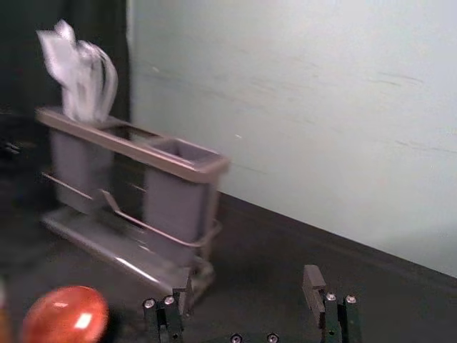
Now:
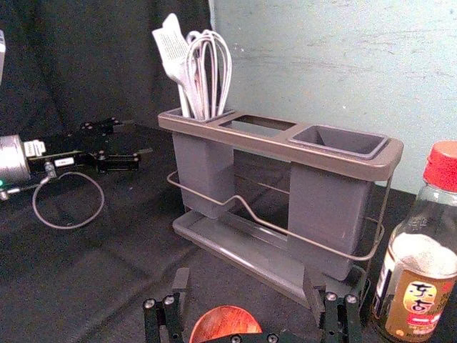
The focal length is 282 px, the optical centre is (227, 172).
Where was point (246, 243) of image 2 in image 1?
[116, 239]
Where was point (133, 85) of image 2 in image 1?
[33, 79]
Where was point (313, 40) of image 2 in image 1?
[218, 74]
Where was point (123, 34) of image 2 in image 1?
[29, 25]
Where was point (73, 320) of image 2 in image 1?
out of view
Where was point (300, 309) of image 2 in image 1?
[150, 294]
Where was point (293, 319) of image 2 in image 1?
[140, 302]
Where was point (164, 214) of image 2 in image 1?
[39, 210]
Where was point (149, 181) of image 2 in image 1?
[31, 177]
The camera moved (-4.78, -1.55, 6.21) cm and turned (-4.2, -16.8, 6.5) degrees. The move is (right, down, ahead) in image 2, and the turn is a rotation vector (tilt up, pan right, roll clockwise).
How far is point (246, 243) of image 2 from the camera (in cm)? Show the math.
Match in image 1: (116, 239)
Lens distortion: small
Corrected for the turn = (116, 239) rotated by (4.2, 16.8, -6.5) degrees = (211, 221)
Disparity in x = 211 - 246 = -35 px
Pixels from centre = 211 - 227 = -16 px
Depth = (focal length × move right - pixels from centre × move ahead) / disparity = (282 × (-4.78) - (-16) × 6.21) / (-35) = (-1347.96 - (-99.36)) / (-35) = -1248.6 / (-35) = 35.7 cm
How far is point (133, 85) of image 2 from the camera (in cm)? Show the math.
Match in image 1: (33, 79)
Lens distortion: small
Corrected for the turn = (33, 79) rotated by (4.2, 16.8, -6.5) degrees = (125, 86)
Disparity in x = 125 - 133 = -8 px, too small to triangulate
Depth by eye ≈ 82.7 cm
